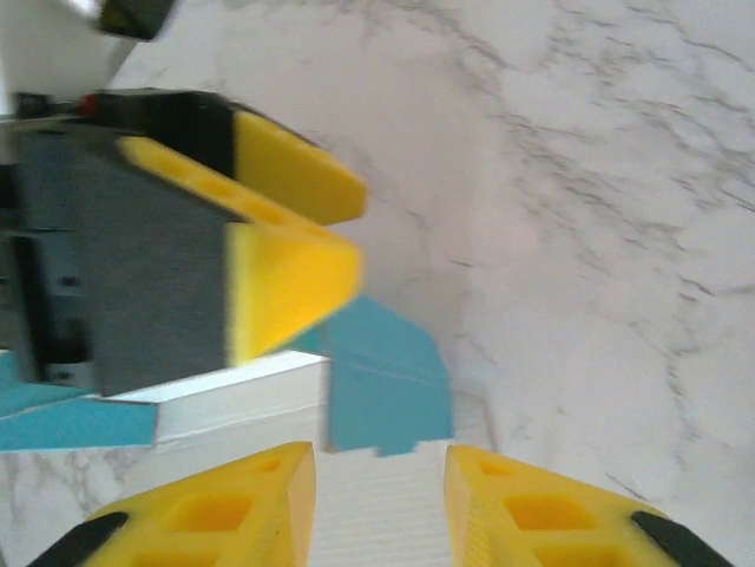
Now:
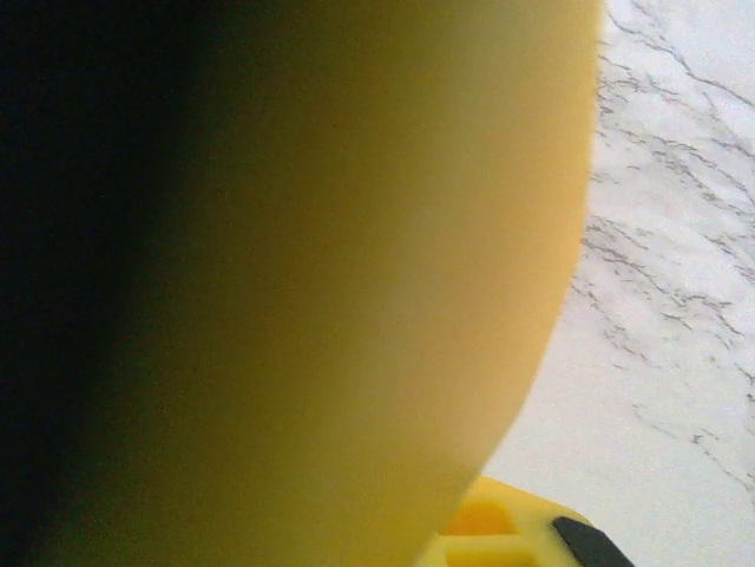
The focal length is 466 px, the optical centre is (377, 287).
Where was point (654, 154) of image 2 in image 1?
[640, 115]
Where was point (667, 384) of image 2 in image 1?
[619, 288]
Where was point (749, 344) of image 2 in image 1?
[690, 257]
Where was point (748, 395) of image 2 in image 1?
[681, 293]
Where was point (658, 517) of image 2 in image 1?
[597, 374]
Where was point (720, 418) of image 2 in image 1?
[655, 310]
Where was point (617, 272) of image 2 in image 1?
[594, 210]
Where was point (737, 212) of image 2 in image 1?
[703, 155]
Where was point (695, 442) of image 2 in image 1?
[633, 326]
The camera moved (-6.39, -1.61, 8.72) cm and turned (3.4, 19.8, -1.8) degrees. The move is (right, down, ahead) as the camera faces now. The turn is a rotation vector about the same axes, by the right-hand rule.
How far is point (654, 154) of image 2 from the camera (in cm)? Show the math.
Same point in image 1: (640, 115)
Lens distortion: small
Without the rotation = (640, 115) rotated by (-3.4, -19.8, 1.8) degrees = (457, 169)
Shift in x = 457 − 654 = -197 px
Pixels from centre = 457 − 377 = 80 px
Depth = (focal length × move right − pixels from centre × move ahead) ÷ shift = (466 × (-6.39) − 80 × 8.72) ÷ (-197) = (-2977.74 − 697.6) ÷ (-197) = -3675.34 ÷ (-197) = 18.7 cm
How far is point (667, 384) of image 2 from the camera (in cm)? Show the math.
Same point in image 1: (619, 288)
Lens distortion: small
Without the rotation = (619, 288) rotated by (-3.4, -19.8, 1.8) degrees = (439, 319)
Shift in x = 439 − 667 = -228 px
Pixels from centre = 439 − 377 = 62 px
Depth = (focal length × move right − pixels from centre × move ahead) ÷ shift = (466 × (-6.39) − 62 × 8.72) ÷ (-228) = (-2977.74 − 540.64) ÷ (-228) = -3518.38 ÷ (-228) = 15.4 cm
